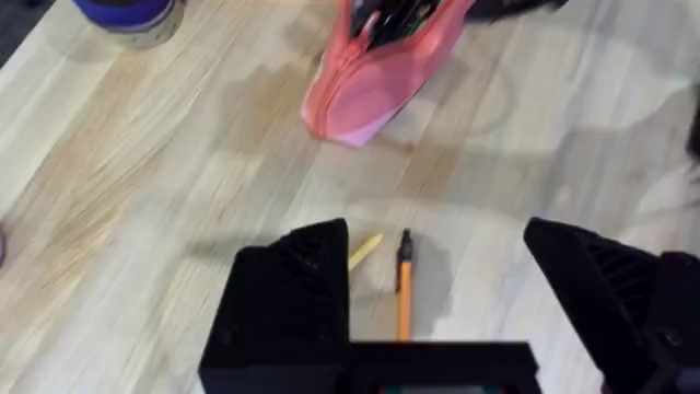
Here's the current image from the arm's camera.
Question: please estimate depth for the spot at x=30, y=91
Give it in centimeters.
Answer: 39.4 centimeters.

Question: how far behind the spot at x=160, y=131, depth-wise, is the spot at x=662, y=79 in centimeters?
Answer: 8.8 centimeters.

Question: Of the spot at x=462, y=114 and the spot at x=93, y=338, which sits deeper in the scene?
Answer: The spot at x=462, y=114.

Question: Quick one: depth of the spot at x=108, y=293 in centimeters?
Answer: 36.6 centimeters.

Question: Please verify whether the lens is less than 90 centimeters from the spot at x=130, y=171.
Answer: Yes.

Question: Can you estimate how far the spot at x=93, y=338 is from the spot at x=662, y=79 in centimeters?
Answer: 68.6 centimeters.

